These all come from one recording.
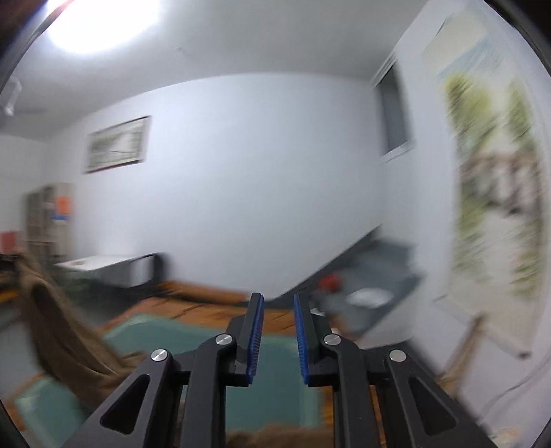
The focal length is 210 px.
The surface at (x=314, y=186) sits 2.27 metres from the camera.
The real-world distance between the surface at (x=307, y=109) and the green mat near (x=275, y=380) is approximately 2.56 metres.
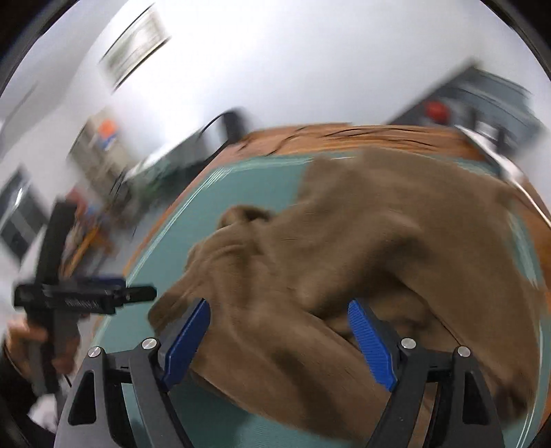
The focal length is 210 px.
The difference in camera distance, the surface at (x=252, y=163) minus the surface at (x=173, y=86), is -1.12 metres.
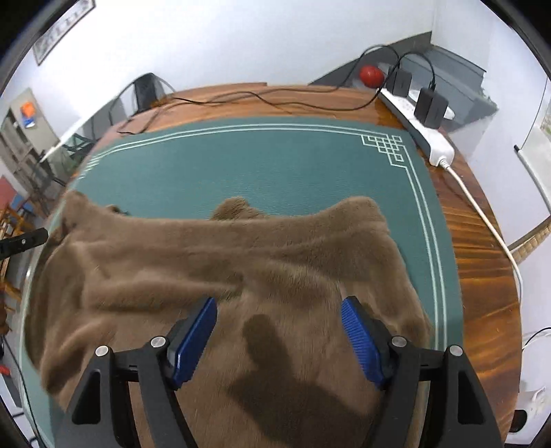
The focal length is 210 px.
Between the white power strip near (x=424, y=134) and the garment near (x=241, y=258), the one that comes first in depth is the garment.
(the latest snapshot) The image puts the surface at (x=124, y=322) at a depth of 0.14 metres.
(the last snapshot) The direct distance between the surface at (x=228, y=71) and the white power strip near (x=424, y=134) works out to 1.72 metres.
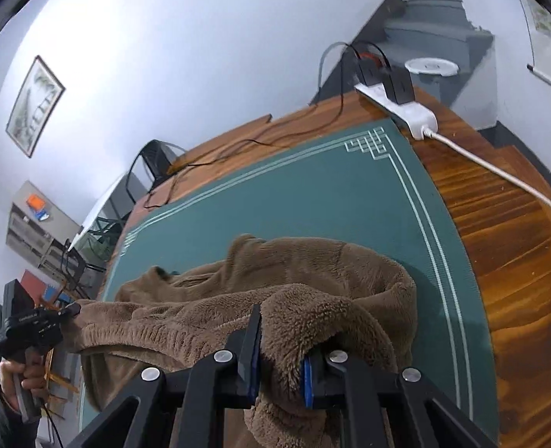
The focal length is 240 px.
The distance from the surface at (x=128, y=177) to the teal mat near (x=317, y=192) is 2.20 metres.
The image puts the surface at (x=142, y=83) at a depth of 1.50 metres.
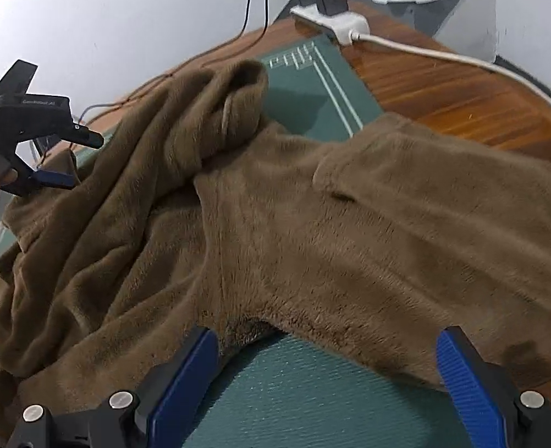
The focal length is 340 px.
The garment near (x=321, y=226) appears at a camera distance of 0.23 metres.
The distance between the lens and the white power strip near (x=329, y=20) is 0.49 metres.
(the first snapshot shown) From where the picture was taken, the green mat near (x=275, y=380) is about 0.46 metres away.
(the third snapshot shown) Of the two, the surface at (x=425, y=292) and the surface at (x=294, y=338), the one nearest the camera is the surface at (x=294, y=338).
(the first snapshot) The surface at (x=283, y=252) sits 2.28 metres from the camera.
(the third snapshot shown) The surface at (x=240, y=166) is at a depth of 0.28 metres.
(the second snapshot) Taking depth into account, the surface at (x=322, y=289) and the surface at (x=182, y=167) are 2.43 metres apart.
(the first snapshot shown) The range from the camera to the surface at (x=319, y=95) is 2.26 metres.
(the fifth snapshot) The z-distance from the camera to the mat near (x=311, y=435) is 0.16 metres.
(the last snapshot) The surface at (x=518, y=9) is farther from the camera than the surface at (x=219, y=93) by 0.59 metres.
